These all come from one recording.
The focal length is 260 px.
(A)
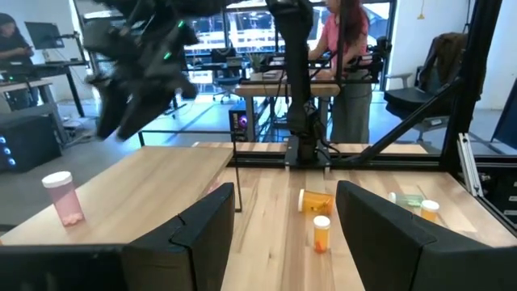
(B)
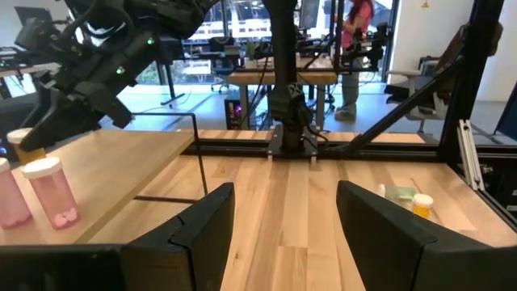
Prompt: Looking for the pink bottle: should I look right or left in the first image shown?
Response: left

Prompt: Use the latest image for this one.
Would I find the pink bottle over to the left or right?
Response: left

